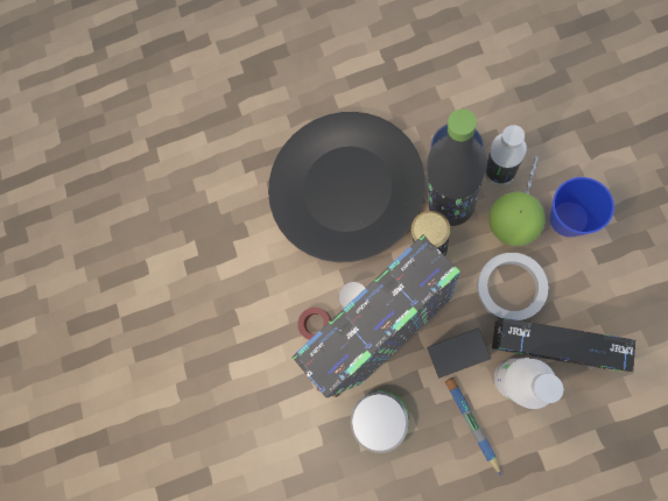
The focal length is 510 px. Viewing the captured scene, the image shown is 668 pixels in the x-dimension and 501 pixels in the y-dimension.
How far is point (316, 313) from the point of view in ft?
2.672

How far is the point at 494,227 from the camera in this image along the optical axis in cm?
74.3

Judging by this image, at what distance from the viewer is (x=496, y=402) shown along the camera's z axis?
744mm

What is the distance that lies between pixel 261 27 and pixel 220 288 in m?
0.490

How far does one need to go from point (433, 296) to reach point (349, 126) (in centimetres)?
43.1

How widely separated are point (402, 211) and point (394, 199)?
2.7 centimetres

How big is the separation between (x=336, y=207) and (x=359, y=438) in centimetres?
36.2

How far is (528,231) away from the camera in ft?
2.358

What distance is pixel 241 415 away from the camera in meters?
0.812

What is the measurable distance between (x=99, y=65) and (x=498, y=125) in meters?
0.754

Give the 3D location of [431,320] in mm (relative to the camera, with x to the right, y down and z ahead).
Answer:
(154, 110, 785)

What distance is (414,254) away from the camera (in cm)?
53.9

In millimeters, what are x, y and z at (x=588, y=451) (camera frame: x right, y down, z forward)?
(365, 289, 707)

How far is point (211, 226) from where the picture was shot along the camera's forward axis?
0.887 meters

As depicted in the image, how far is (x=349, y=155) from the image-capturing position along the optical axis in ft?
2.830

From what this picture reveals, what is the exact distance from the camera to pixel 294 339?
0.821 m

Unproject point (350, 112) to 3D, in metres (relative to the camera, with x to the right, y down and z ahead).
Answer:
(0.029, -0.235, 0.857)
